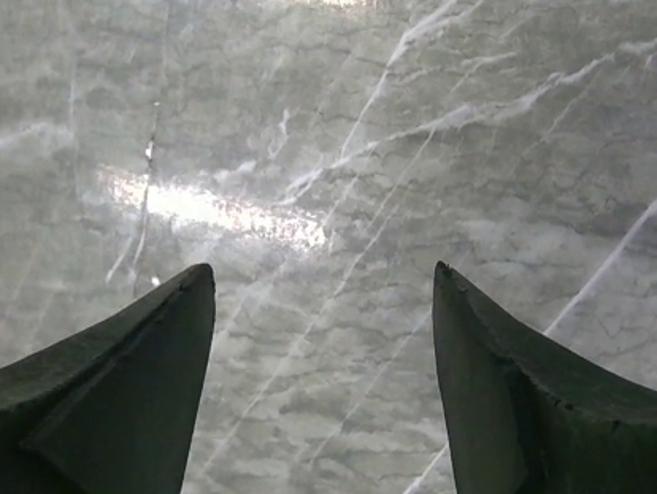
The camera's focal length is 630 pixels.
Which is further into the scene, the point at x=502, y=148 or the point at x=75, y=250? the point at x=75, y=250
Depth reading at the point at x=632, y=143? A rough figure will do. 8 inches
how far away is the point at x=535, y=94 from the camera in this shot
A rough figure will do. 8 inches
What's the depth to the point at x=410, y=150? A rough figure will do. 9 inches
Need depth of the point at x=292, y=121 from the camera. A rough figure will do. 9 inches
